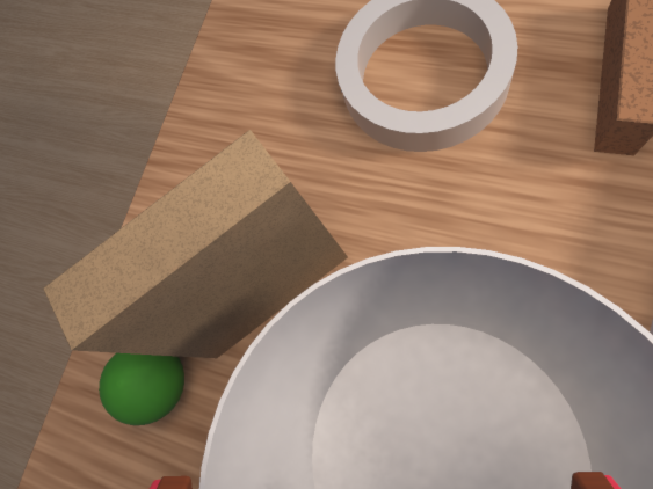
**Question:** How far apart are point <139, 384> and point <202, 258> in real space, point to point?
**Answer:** Approximately 10.7 centimeters

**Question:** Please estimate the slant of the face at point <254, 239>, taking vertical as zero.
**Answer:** Approximately 0 degrees

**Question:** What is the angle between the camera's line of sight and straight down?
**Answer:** Approximately 19 degrees

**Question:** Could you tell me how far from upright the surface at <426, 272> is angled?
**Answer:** Approximately 10 degrees

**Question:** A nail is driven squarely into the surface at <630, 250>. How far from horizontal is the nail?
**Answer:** Approximately 90 degrees

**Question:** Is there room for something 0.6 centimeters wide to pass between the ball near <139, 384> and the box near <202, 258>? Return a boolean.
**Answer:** True

